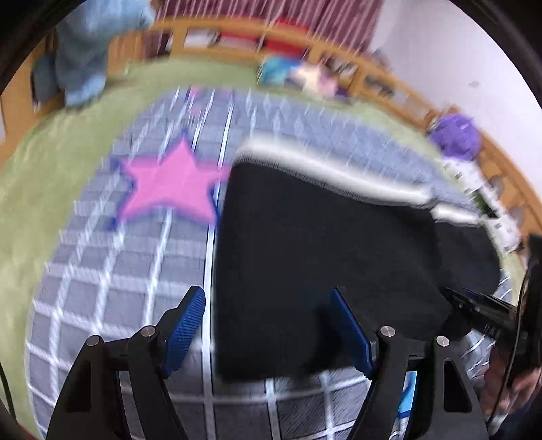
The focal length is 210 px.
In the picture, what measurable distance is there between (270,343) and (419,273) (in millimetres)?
215

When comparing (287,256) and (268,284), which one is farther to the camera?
(287,256)

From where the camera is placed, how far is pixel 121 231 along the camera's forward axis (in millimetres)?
155

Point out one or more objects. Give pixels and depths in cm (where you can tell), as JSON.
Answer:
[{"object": "green bed cover", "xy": [40, 189]}, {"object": "checked blanket", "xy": [111, 270], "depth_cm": 13.1}]

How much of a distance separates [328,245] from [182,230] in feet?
0.45

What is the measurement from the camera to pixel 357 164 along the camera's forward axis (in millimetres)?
339

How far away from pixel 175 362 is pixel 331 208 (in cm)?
21.6

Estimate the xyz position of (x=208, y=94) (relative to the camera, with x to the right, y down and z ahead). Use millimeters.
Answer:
(-139, -331, 395)

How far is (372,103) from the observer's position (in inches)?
36.21

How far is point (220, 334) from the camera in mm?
125

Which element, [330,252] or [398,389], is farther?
[330,252]

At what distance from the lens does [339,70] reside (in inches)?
51.81

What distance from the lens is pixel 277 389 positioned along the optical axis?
115 millimetres

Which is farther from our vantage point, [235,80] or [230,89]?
[235,80]

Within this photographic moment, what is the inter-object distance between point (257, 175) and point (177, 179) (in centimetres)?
9.2

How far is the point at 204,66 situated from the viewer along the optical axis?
0.60 metres

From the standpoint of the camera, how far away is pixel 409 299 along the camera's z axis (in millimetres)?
186

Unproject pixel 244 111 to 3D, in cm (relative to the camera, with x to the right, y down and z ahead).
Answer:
(-4.3, -23.4, 34.5)
